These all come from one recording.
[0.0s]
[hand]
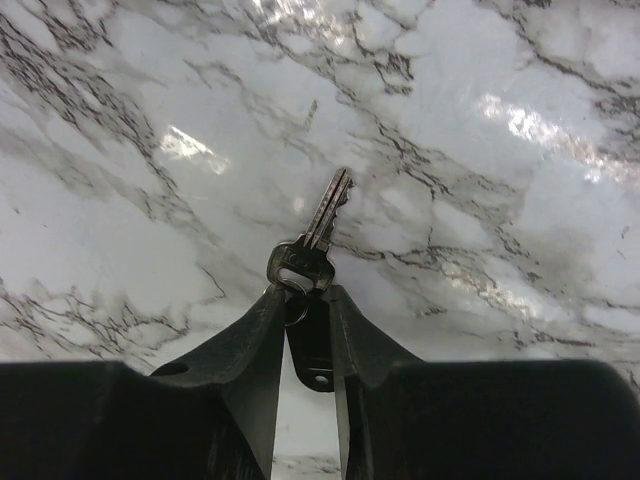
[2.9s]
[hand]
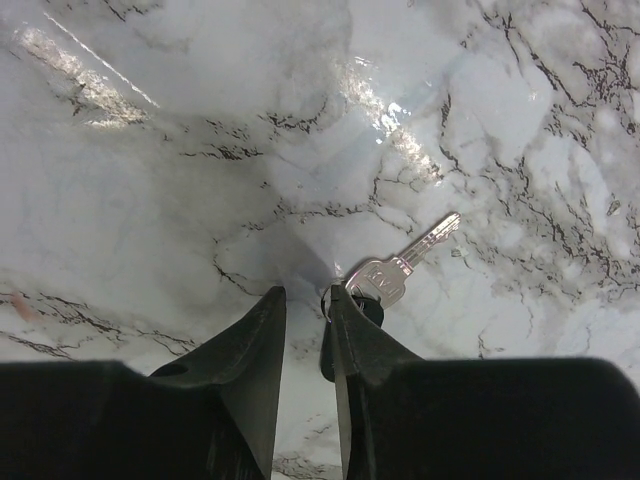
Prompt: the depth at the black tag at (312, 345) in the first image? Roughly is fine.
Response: 0.16 m.

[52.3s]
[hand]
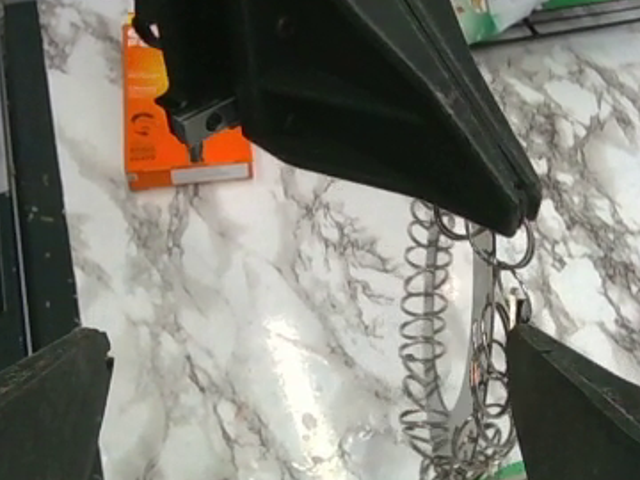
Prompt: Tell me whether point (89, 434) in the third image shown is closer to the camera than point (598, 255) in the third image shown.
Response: Yes.

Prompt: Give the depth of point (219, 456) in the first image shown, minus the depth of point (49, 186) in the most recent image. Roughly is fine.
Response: -0.50 m.

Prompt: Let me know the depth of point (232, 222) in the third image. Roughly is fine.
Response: 0.55 m.

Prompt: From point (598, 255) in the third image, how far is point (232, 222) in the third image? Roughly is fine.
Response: 0.29 m.

